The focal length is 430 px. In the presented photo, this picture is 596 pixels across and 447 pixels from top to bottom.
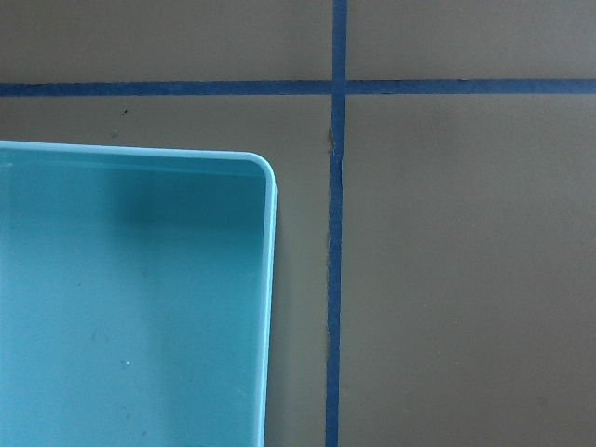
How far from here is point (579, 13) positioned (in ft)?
0.987

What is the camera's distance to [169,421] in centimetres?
34.3

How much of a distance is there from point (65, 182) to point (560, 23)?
1.251 feet

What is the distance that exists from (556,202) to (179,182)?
0.915 feet

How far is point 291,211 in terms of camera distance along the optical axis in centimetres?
32.5

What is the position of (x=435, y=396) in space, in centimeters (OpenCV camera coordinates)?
(10.5, 13.4, 33.1)

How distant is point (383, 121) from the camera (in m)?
0.315

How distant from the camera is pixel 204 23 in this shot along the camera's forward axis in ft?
1.039

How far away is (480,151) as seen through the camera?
0.313 meters

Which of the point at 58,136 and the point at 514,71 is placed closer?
the point at 514,71

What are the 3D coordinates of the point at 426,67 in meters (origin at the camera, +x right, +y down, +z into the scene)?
(0.092, -0.111, 0.310)

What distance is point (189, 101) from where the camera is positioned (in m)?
0.322

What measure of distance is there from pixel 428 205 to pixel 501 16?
14.2 cm

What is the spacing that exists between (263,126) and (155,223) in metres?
0.111

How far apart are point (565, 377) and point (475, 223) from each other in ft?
0.447

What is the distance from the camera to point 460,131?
1.025 feet

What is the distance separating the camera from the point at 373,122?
31.6 centimetres

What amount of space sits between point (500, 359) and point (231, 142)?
26.1 centimetres

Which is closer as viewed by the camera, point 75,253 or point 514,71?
point 514,71

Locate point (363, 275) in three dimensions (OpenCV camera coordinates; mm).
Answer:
(49, 40, 326)
